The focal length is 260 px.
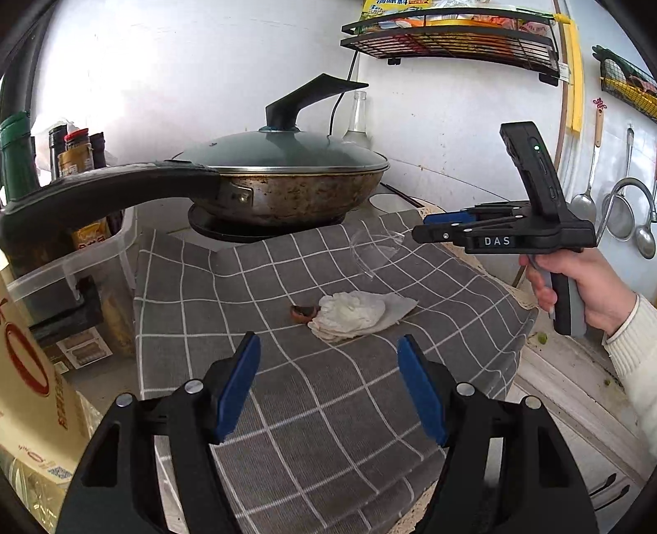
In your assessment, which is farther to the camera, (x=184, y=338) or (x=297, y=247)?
(x=297, y=247)

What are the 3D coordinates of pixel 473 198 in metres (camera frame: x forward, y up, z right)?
(0.392, 0.124, 0.260)

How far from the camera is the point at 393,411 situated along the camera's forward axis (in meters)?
0.135

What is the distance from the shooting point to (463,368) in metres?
0.164

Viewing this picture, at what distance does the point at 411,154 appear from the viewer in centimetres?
47.0

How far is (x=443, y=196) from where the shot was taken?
44.3cm

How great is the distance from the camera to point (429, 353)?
168 mm

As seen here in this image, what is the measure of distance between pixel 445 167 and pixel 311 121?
0.952 feet

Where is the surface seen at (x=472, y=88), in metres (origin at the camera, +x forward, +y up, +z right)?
(0.311, 0.316, 0.253)

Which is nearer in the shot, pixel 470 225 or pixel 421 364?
pixel 421 364

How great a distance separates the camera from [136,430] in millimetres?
46

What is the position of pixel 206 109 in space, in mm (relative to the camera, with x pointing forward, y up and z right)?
(365, 292, -223)

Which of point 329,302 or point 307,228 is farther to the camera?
point 307,228

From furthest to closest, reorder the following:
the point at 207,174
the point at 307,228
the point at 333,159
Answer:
the point at 307,228
the point at 333,159
the point at 207,174

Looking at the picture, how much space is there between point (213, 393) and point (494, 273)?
47.1 cm

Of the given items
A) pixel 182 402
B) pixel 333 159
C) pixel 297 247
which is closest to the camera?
pixel 182 402

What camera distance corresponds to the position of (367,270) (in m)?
0.277

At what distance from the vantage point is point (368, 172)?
0.258m

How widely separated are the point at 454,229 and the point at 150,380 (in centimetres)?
25.0

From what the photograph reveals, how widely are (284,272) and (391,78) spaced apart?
49.2 centimetres

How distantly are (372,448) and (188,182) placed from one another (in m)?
0.210

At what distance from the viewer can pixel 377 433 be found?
0.123m

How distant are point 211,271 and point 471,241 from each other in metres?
0.229
